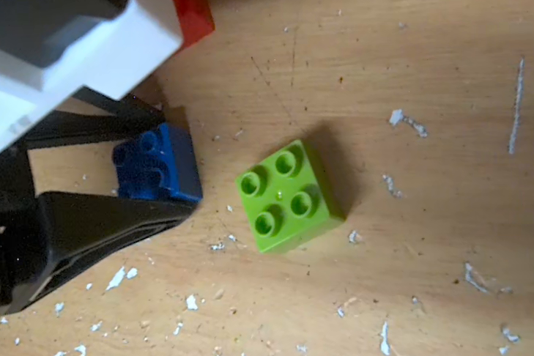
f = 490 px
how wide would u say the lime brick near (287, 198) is 3.3 cm, roughly.
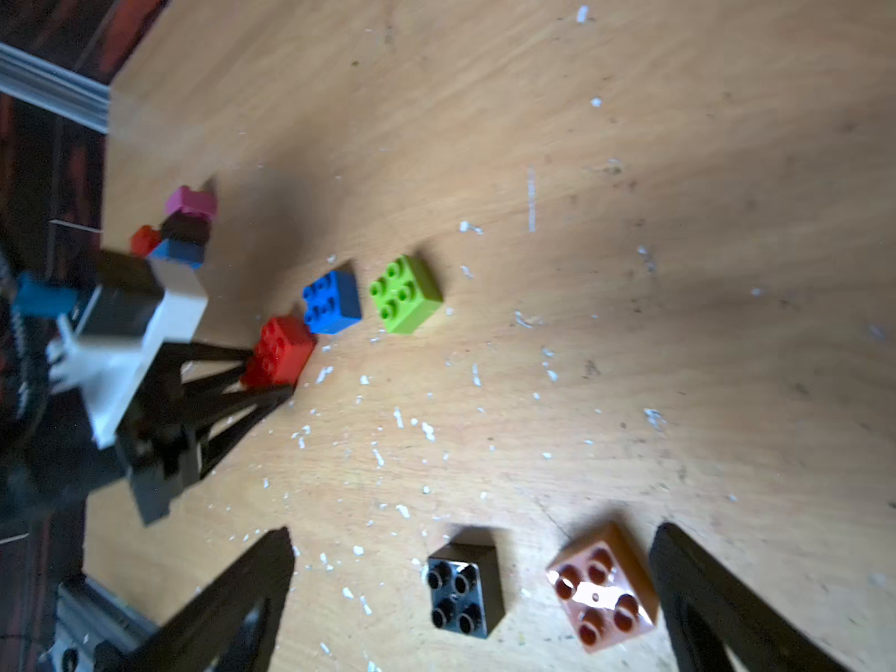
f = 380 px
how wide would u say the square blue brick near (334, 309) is 3.7 cm, roughly.
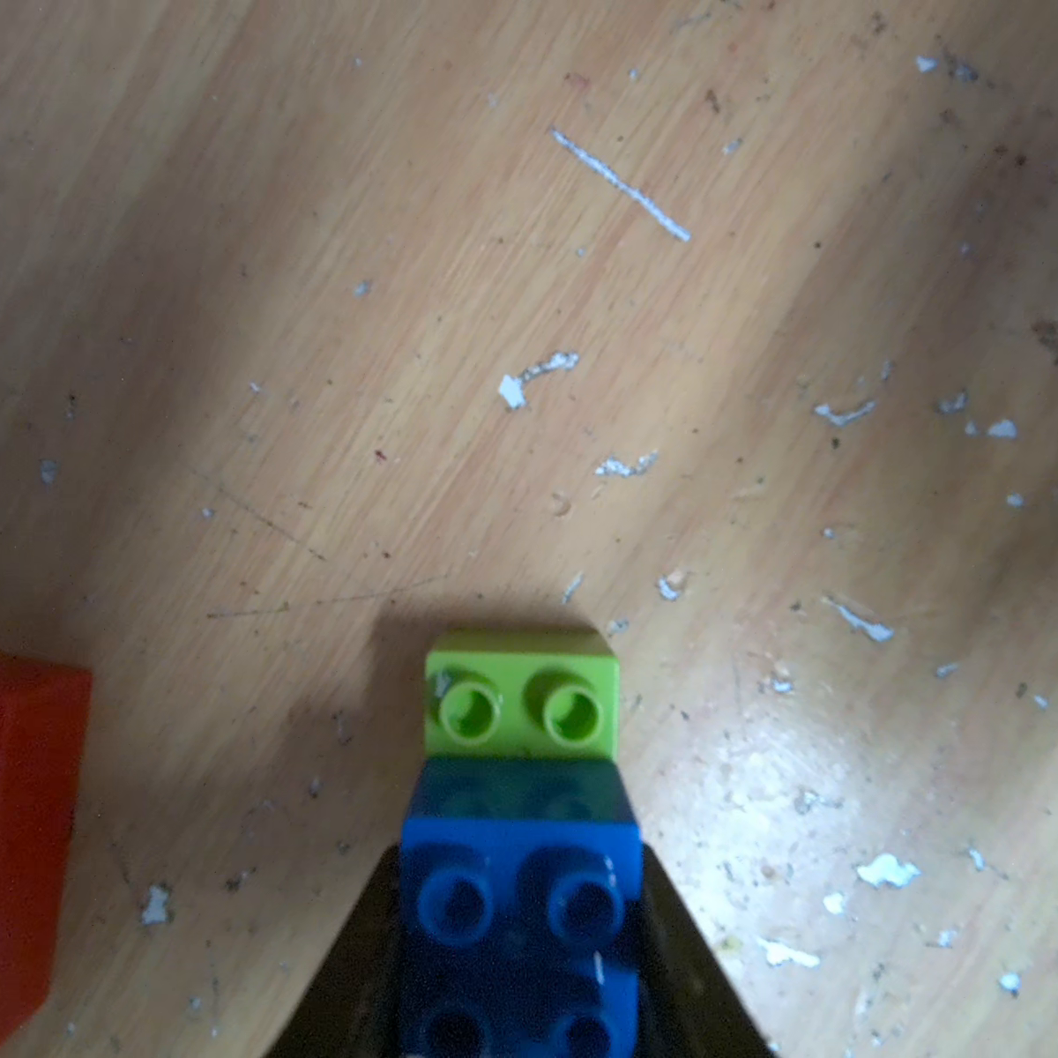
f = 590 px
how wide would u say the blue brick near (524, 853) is 3.0 cm, roughly.
